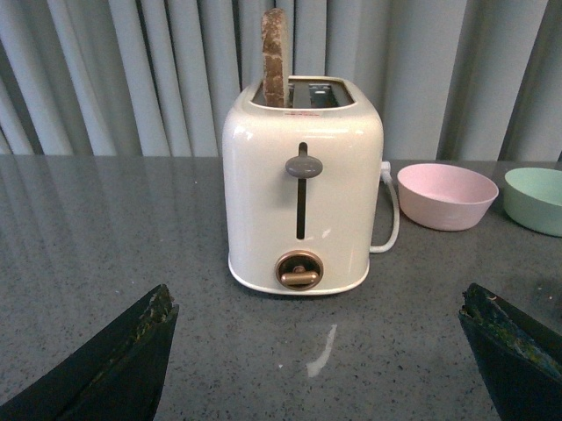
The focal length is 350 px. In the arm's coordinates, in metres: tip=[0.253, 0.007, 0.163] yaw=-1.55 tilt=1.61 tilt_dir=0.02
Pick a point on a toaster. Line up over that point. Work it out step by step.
Toaster: pixel (301, 162)
Going straight down, the gripper lands: below the picture
Gap right in the picture ~ 0.005 m
Gap up in the picture ~ 0.142 m
Picture right, in the arm's axes = (cos(yaw), sin(yaw)) = (cos(-1.55), sin(-1.55)) = (0.021, -1.000)
Picture up, in the arm's axes = (-sin(yaw), cos(yaw)) = (1.000, 0.021)
Move = gap right * picture right + gap up * picture up = 0.005 * (0.021, -1.000) + 0.142 * (1.000, 0.021) = (0.142, -0.002) m
Target = tip + move = (0.253, 0.007) + (0.142, -0.002) = (0.395, 0.005) m
Length of the move = sqrt(0.142**2 + (-0.002)**2) = 0.142 m
Lined up before the move (within 0.02 m)? 0.142 >= 0.02, so no
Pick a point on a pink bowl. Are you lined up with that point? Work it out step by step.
Pink bowl: pixel (443, 190)
Going straight down, the gripper lands: below the picture
Gap right in the picture ~ 0.220 m
Gap up in the picture ~ 0.365 m
Picture right, in the arm's axes = (cos(yaw), sin(yaw)) = (cos(-1.55), sin(-1.55)) = (0.021, -1.000)
Picture up, in the arm's axes = (-sin(yaw), cos(yaw)) = (1.000, 0.021)
Move = gap right * picture right + gap up * picture up = 0.220 * (0.021, -1.000) + 0.365 * (1.000, 0.021) = (0.370, -0.212) m
Target = tip + move = (0.253, 0.007) + (0.370, -0.212) = (0.623, -0.205) m
Length of the move = sqrt(0.370**2 + (-0.212)**2) = 0.426 m
Lined up (within 0.02 m)? 0.426 >= 0.02, so no
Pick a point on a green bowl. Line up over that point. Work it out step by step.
Green bowl: pixel (541, 217)
Going straight down, the gripper lands: below the picture
Gap right in the picture ~ 0.299 m
Gap up in the picture ~ 0.280 m
Picture right, in the arm's axes = (cos(yaw), sin(yaw)) = (cos(-1.55), sin(-1.55)) = (0.021, -1.000)
Picture up, in the arm's axes = (-sin(yaw), cos(yaw)) = (1.000, 0.021)
Move = gap right * picture right + gap up * picture up = 0.299 * (0.021, -1.000) + 0.280 * (1.000, 0.021) = (0.286, -0.293) m
Target = tip + move = (0.253, 0.007) + (0.286, -0.293) = (0.539, -0.286) m
Length of the move = sqrt(0.286**2 + (-0.293)**2) = 0.409 m
Lined up before the move (within 0.02 m)? 0.409 >= 0.02, so no
